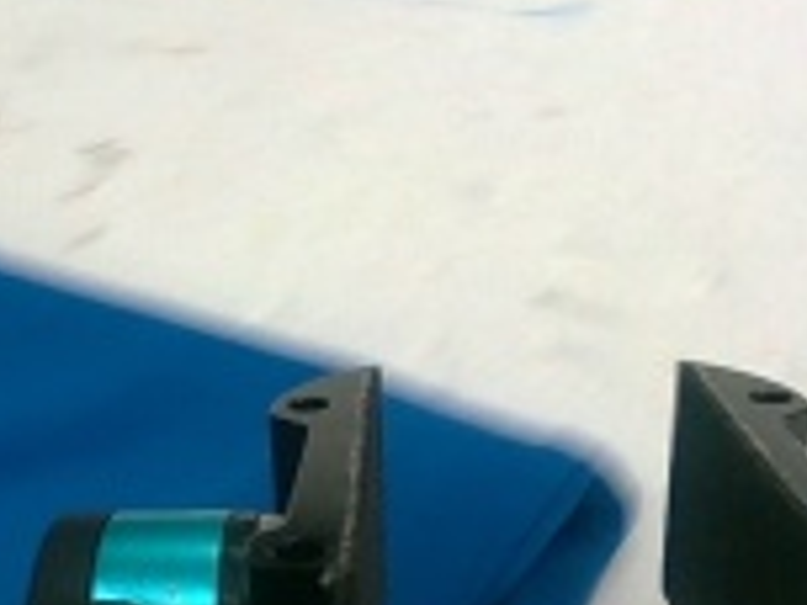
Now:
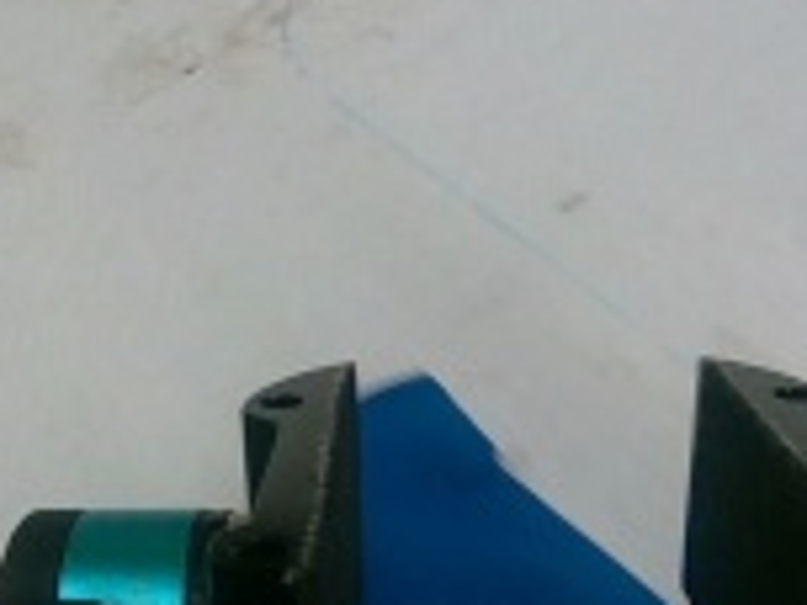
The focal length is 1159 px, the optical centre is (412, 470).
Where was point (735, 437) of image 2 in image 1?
on the gripper
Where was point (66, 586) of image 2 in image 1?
on the gripper
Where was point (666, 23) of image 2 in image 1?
out of view
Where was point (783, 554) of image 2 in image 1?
on the gripper
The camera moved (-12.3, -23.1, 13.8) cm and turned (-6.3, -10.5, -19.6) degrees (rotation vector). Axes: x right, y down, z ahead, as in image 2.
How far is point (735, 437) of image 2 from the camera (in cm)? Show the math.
In image 1: it moves with the camera, so can't triangulate
Estimated depth: about 10.8 cm
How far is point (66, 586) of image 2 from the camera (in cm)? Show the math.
In image 1: it moves with the camera, so can't triangulate
Estimated depth: about 8.3 cm
